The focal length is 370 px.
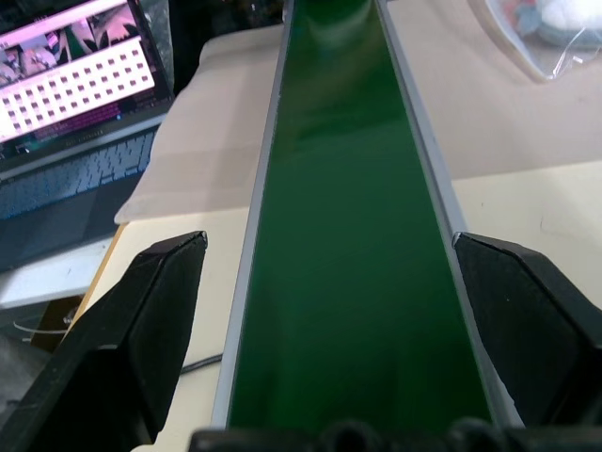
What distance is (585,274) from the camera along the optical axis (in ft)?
0.588

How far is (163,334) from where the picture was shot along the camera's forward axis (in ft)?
0.237

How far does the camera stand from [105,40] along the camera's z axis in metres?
0.538

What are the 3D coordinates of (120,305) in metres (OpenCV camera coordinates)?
(-0.032, 0.014, 0.066)

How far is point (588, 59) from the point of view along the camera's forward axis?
298mm

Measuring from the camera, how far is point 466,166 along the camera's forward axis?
24.8cm

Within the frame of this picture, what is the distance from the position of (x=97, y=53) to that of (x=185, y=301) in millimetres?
596

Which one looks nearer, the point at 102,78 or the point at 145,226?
the point at 145,226

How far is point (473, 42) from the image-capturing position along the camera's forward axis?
0.367m

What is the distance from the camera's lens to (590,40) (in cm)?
29.4

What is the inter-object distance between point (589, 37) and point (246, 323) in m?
0.353

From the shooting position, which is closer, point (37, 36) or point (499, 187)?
point (499, 187)

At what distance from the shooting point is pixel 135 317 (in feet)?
0.207

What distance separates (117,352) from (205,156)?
29.0cm

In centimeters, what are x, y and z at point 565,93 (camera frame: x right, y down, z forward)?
(20.4, -10.3, 28.1)

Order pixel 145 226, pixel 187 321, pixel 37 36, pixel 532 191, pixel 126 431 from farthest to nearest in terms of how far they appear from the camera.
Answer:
pixel 37 36 → pixel 145 226 → pixel 532 191 → pixel 187 321 → pixel 126 431

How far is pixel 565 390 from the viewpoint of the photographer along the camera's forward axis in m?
0.063

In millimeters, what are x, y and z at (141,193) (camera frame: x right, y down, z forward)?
(-133, -29, 312)

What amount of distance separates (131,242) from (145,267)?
224 mm

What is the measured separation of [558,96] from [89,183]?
0.524m

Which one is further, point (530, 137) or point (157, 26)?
point (157, 26)

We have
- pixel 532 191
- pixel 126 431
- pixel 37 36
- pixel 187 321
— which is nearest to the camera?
pixel 126 431

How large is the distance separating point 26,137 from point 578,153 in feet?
2.255
